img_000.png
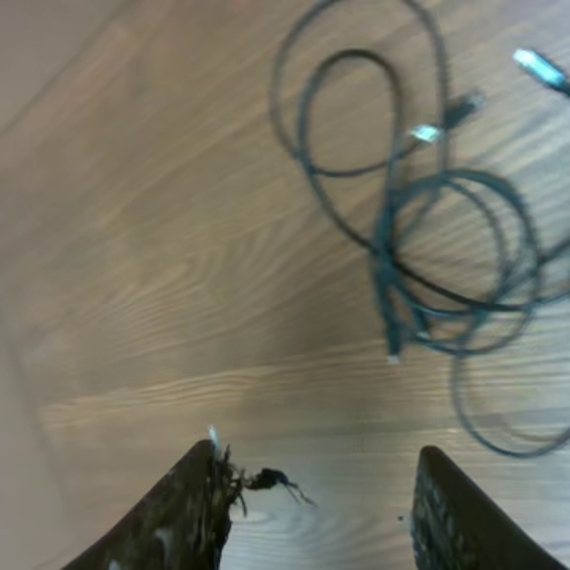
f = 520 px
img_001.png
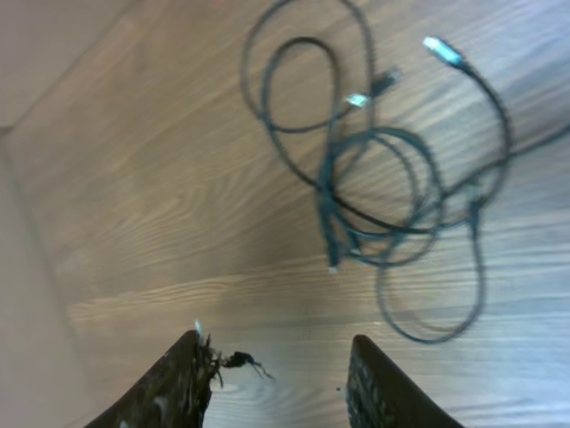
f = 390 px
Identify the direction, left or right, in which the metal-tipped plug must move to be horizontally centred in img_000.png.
left
